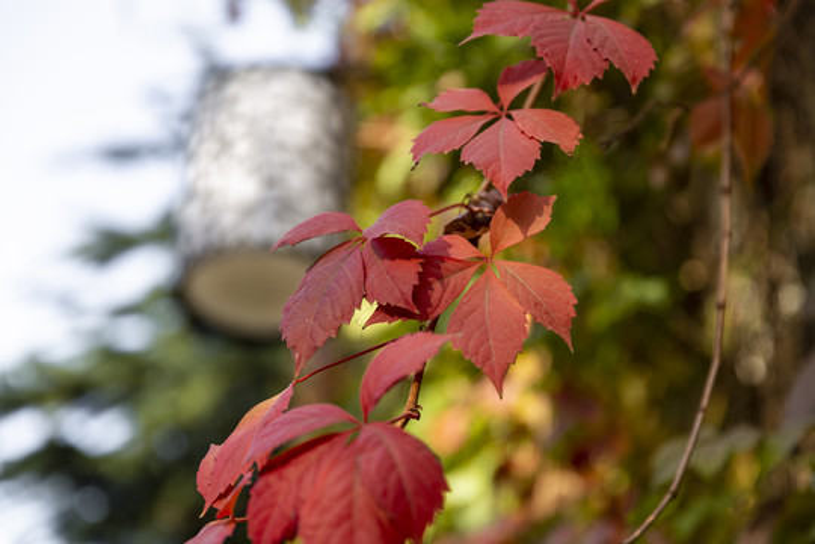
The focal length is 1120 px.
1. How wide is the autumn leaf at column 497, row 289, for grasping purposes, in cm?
9.2 centimeters or so.
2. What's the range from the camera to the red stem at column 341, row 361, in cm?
About 57.4 centimeters from the camera.
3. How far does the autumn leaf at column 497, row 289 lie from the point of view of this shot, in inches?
That's 22.3 inches.
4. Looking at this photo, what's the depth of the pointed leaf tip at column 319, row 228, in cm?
59.3 centimeters, roughly.
